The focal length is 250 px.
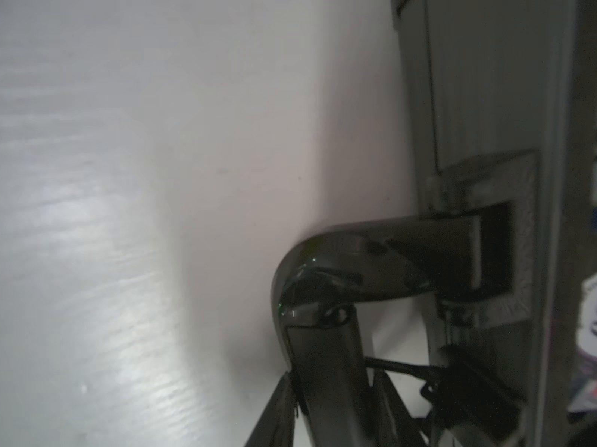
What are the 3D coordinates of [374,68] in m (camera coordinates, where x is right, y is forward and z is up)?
(0.027, 0.088, 0.051)

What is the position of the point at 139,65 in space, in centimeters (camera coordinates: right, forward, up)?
(-4.2, 6.9, 3.9)

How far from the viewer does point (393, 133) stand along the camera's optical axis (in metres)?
0.095

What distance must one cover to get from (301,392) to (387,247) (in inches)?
2.33

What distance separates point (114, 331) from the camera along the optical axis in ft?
0.262

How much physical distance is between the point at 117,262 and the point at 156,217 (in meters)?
0.017

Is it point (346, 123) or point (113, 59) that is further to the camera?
point (346, 123)

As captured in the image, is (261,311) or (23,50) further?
(261,311)

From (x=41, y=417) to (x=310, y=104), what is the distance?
0.124 meters

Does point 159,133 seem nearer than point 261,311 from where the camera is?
Yes

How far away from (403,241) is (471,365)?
0.186 feet

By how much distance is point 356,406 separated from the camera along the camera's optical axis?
0.087 meters

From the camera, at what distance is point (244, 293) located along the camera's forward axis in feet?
0.298

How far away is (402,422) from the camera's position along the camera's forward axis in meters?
0.063

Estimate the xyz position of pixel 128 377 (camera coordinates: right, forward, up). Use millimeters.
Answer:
(-56, 84, -48)

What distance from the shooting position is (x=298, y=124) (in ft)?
0.274

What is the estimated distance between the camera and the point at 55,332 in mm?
75

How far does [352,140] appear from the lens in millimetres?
91

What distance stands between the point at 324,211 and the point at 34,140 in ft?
0.267

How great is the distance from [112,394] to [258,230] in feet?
0.227

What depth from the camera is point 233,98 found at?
0.077 metres
